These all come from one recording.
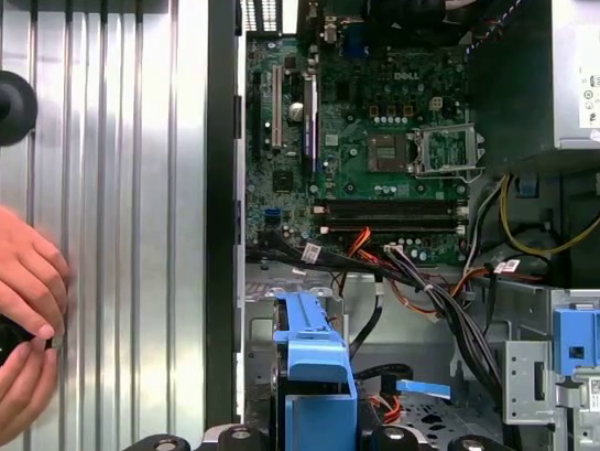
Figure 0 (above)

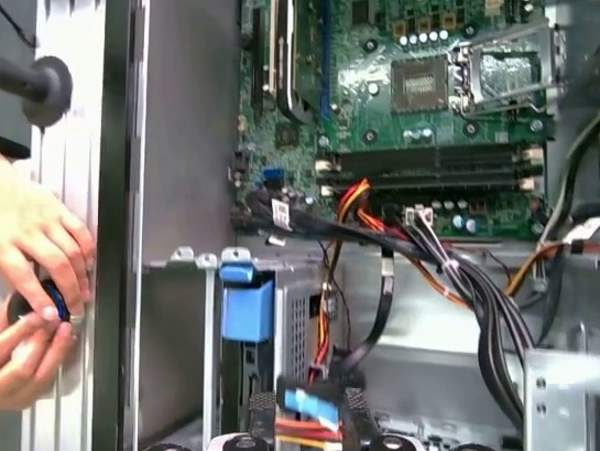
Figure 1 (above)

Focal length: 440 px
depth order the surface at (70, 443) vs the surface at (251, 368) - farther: the surface at (70, 443)
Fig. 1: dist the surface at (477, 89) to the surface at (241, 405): 10 in
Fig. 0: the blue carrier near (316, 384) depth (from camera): 5 in
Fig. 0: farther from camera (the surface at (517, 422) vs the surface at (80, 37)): the surface at (80, 37)
